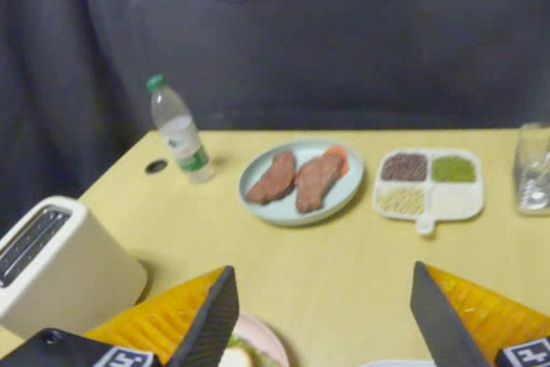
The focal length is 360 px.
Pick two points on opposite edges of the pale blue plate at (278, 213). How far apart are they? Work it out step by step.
Physical span ≈ 20.5 cm
Edges: (239, 182), (361, 182)
Apparent span = 361 - 239 = 122 px
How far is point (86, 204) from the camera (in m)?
0.63
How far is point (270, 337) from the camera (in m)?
0.31
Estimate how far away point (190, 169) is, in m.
0.61
